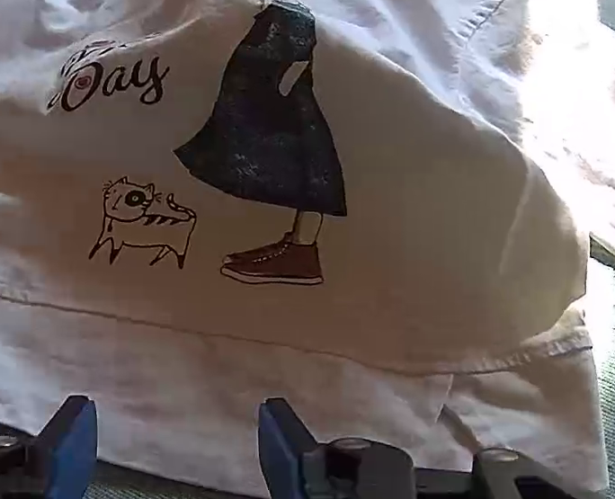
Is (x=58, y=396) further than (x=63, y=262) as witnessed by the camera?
No

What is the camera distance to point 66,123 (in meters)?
0.28

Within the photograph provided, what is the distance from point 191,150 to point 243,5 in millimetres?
64

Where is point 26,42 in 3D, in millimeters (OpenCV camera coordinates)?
(-166, -127, 367)

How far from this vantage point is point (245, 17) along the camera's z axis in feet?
0.84

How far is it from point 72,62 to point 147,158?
0.07m

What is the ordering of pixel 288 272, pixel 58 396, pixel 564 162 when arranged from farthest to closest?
1. pixel 564 162
2. pixel 288 272
3. pixel 58 396

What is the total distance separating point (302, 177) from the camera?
10.31 inches

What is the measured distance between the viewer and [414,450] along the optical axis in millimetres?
224

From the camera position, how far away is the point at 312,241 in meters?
0.26

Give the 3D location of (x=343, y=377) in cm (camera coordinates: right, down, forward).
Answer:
(1.4, 4.5, 23.8)

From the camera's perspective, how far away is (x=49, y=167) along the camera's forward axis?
0.29 m

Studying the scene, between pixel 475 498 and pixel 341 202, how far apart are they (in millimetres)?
179

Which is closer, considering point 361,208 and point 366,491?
point 366,491

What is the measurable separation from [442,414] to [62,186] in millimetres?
190

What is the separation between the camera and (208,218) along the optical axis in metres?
0.27

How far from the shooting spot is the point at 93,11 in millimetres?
387

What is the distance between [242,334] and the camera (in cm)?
24.7

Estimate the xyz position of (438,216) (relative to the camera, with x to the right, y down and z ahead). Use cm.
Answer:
(4.9, -1.2, 24.7)

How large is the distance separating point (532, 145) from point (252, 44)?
14.9 cm

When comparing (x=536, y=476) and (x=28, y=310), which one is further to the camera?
(x=28, y=310)

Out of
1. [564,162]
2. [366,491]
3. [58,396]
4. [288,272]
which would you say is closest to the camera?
[366,491]

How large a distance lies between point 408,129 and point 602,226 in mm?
116
